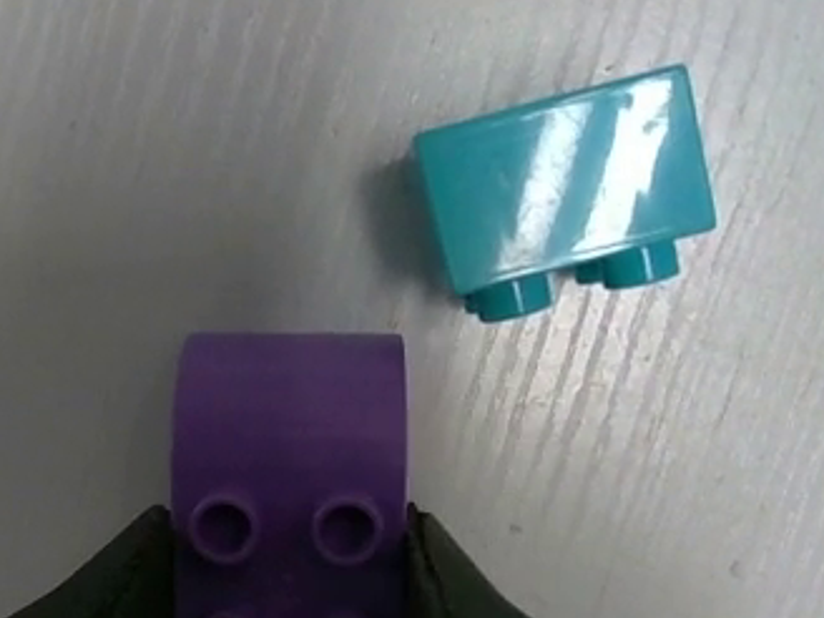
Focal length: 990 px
Measuring in pixels up from the bottom edge of the photo, is the purple brick seen at [287, 420] at a lesser height than the cyan-blue two-by-four studded brick seen at [589, 182]?
=> Yes.
To move the purple brick seen at [287, 420] onto the spot of the cyan-blue two-by-four studded brick seen at [589, 182] by the shortest path, which way does it go in the image, right or left?
=> Right.
If the camera image is displayed rotated a half-turn, which side, left or right, would the cyan-blue two-by-four studded brick seen at [589, 182] be on relative to the purple brick seen at [287, 420]?
=> Left.
In pixel coordinates where y counts downward from the top row, which of the purple brick seen at [287, 420] or the cyan-blue two-by-four studded brick seen at [589, 182] has the larger y value?
=> The purple brick.
